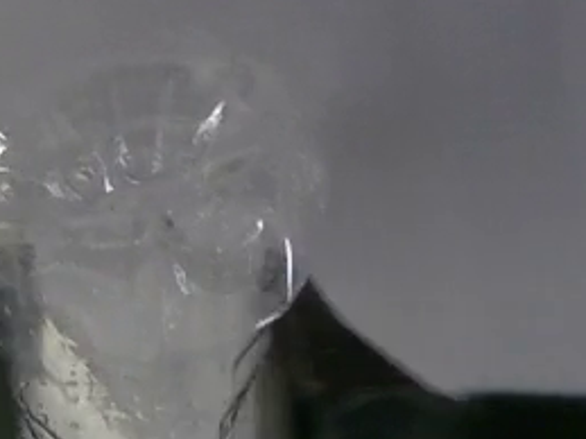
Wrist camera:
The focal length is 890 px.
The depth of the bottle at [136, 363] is 12.8 centimetres.
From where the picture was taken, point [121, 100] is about 14.1 centimetres away.
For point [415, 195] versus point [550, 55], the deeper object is point [415, 195].
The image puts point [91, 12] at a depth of 14.2 centimetres.
